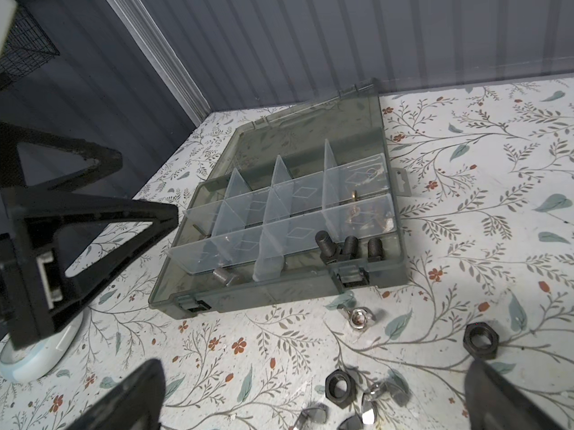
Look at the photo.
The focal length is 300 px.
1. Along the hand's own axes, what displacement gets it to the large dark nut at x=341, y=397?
right by 1.8 cm; down by 15.2 cm; forward by 9.2 cm
